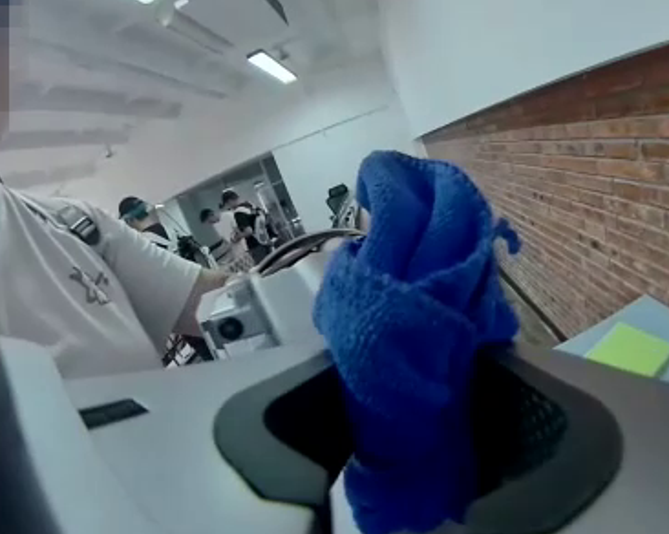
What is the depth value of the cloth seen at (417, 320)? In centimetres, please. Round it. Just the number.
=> 8
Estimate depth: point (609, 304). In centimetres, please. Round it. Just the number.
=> 70
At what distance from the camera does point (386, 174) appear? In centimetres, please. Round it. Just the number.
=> 9
